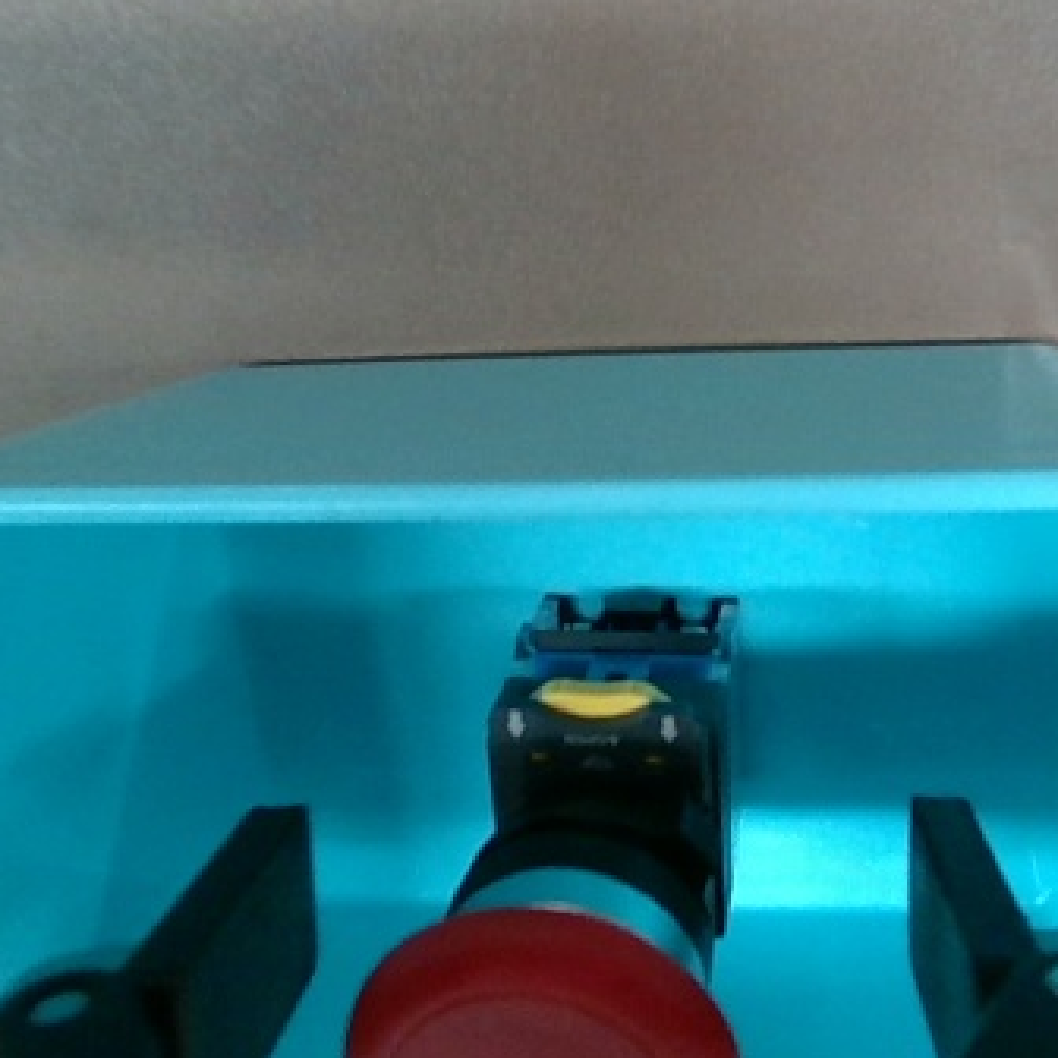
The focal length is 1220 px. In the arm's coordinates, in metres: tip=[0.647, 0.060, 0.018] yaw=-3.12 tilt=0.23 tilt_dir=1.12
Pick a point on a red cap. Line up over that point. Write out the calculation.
Red cap: at (514, 1015)
Where the gripper would land: (641, 733)
Error right in the picture: about 0.001 m
Error up in the picture: about 0.023 m, after correcting for the viewing angle (in raw pixels, the point is below the landing spot)
Picture right, in the arm's axes = (cos(yaw), sin(yaw)) = (cos(-3.12), sin(-3.12)) = (-1.000, -0.022)
Picture up, in the arm's axes = (-sin(yaw), cos(yaw)) = (0.022, -1.000)
Move = error right * picture right + error up * picture up = 0.001 * (-1.000, -0.022) + 0.023 * (0.022, -1.000) = (0.000, -0.023) m
New position = tip + move = (0.647, 0.060) + (0.000, -0.023) = (0.647, 0.037) m
Distance to move = sqrt(0.000^2 + (-0.023)^2) = 0.023 m
Lined up before the move (within 0.02 m)? 0.023 >= 0.02, so no
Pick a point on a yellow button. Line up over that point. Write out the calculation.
Yellow button: at (587, 700)
Where the gripper would land: (641, 733)
Error right in the picture: about 0.001 m
Error up in the picture: about 0.031 m
Picture right, in the arm's axes = (cos(yaw), sin(yaw)) = (cos(-3.12), sin(-3.12)) = (-1.000, -0.022)
Picture up, in the arm's axes = (-sin(yaw), cos(yaw)) = (0.022, -1.000)
Move = error right * picture right + error up * picture up = 0.001 * (-1.000, -0.022) + 0.031 * (0.022, -1.000) = (0.000, -0.031) m
New position = tip + move = (0.647, 0.060) + (0.000, -0.031) = (0.647, 0.029) m
Distance to move = sqrt(0.000^2 + (-0.031)^2) = 0.031 m
Lined up before the move (within 0.02 m)? 0.031 >= 0.02, so no
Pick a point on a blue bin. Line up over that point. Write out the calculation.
Blue bin: at (187, 606)
Where the gripper would land: (641, 733)
Error right in the picture: about -0.064 m
Error up in the picture: about 0.025 m
Picture right, in the arm's axes = (cos(yaw), sin(yaw)) = (cos(-3.12), sin(-3.12)) = (-1.000, -0.022)
Picture up, in the arm's axes = (-sin(yaw), cos(yaw)) = (0.022, -1.000)
Move = error right * picture right + error up * picture up = -0.064 * (-1.000, -0.022) + 0.025 * (0.022, -1.000) = (0.065, -0.024) m
New position = tip + move = (0.647, 0.060) + (0.065, -0.024) = (0.712, 0.036) m
Distance to move = sqrt(0.065^2 + (-0.024)^2) = 0.069 m
Lined up before the move (within 0.02 m)? 0.069 >= 0.02, so no
